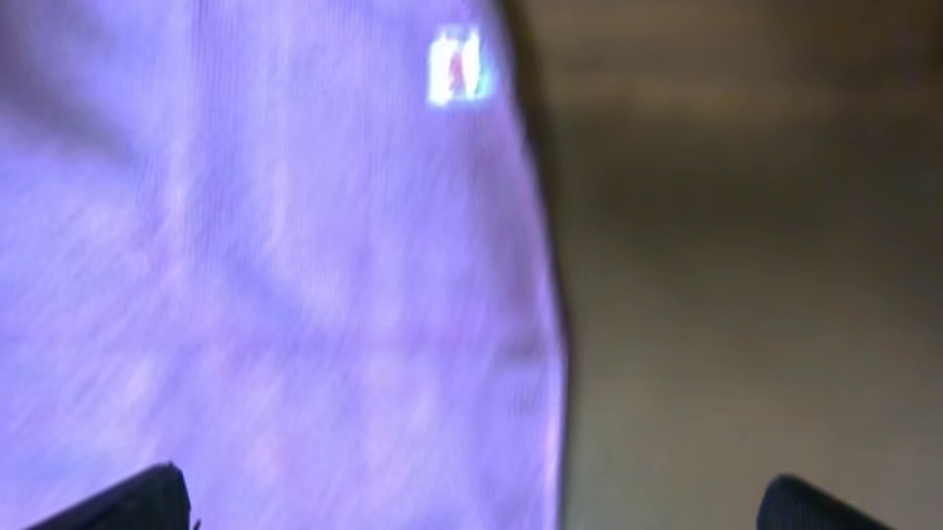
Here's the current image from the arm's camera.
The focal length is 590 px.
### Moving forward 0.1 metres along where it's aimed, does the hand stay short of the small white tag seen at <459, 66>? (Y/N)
Y

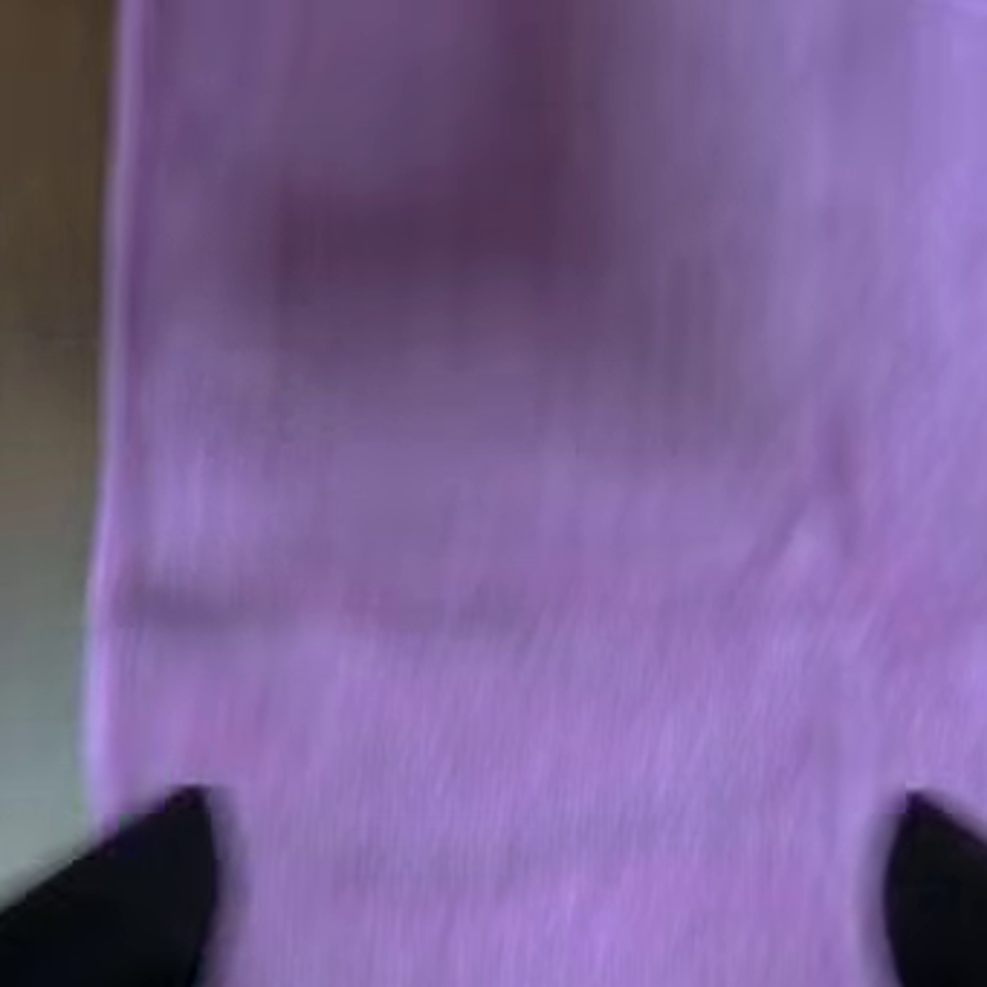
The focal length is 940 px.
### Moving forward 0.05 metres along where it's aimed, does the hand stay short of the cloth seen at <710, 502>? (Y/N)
Y

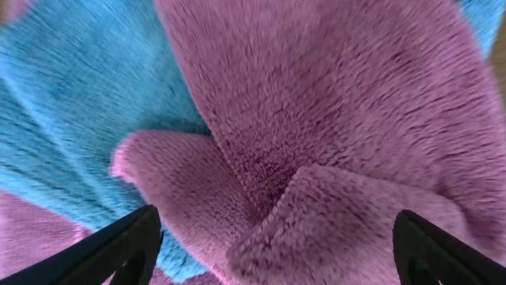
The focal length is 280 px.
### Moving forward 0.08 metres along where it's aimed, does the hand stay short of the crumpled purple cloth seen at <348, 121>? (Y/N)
N

